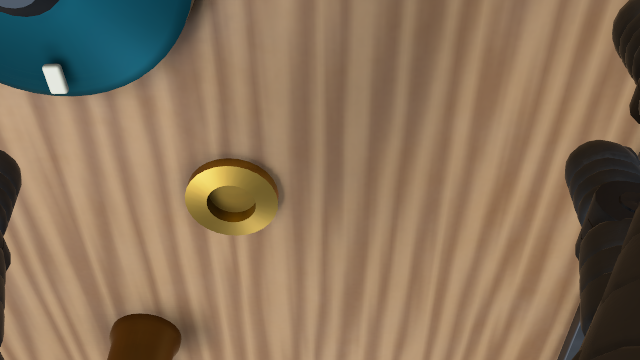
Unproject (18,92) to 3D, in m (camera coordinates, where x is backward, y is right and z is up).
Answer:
(-0.387, -0.196, 0.057)

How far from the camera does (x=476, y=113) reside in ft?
1.305

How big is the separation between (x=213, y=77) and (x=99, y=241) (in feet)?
0.601

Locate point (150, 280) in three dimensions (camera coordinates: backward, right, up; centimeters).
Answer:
(-50.4, -14.3, -8.5)

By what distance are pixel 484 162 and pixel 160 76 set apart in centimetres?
23.0

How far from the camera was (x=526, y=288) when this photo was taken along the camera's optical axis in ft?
1.677

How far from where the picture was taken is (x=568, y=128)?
0.406m

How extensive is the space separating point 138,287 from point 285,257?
133 mm

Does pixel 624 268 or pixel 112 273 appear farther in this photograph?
pixel 112 273

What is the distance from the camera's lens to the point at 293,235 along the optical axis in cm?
47.0

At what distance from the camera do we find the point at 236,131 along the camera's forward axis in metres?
0.407

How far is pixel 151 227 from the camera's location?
0.465 meters

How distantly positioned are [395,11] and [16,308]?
1.371ft

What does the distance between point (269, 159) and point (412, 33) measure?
133 mm

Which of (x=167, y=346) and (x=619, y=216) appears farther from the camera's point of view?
(x=167, y=346)

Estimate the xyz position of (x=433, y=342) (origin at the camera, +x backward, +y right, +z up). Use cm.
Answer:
(-56.0, 10.7, -15.3)

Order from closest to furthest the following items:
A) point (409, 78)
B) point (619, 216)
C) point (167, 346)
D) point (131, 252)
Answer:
point (619, 216)
point (409, 78)
point (131, 252)
point (167, 346)

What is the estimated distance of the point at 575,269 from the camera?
0.496 m

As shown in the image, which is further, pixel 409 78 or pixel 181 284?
pixel 181 284

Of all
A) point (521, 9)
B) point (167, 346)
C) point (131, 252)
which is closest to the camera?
point (521, 9)

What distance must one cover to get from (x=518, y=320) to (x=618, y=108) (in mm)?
227

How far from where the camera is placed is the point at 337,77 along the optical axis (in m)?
0.380

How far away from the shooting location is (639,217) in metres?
0.071
